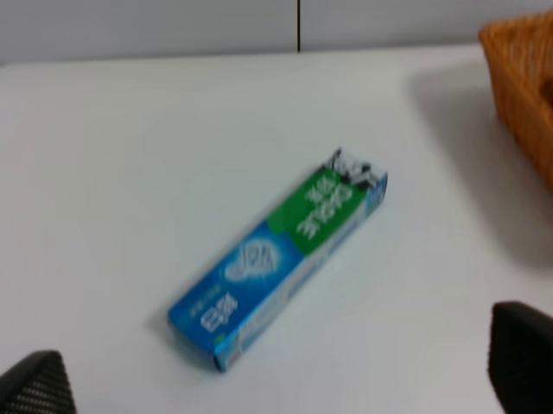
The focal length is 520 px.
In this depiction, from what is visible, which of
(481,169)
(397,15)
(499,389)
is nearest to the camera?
(499,389)

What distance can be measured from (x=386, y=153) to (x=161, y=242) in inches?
9.97

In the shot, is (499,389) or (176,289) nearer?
(499,389)

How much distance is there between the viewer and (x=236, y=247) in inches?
17.40

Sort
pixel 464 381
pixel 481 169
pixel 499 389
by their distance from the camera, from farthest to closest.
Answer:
pixel 481 169
pixel 464 381
pixel 499 389

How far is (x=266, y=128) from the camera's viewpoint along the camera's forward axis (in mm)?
592

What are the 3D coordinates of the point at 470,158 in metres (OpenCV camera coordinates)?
(0.206, -0.048, 0.558)

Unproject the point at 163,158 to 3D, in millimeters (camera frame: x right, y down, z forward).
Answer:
(-119, -49, 565)

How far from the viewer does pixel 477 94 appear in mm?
624

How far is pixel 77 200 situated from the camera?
52.9 centimetres

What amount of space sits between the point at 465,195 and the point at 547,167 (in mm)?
78

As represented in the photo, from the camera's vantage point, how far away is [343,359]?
1.373 feet

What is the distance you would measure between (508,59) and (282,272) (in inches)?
12.30

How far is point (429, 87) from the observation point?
2.081ft

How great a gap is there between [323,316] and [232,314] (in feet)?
0.280

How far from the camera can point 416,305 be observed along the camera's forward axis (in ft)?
1.469

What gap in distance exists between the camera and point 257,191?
53.3 cm

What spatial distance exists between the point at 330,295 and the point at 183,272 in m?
0.132

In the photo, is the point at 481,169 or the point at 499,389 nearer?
the point at 499,389

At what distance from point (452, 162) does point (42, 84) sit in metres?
0.490

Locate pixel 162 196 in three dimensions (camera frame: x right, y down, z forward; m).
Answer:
(-0.113, -0.008, 0.530)

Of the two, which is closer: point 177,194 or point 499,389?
point 499,389

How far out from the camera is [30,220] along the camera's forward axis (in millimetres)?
513
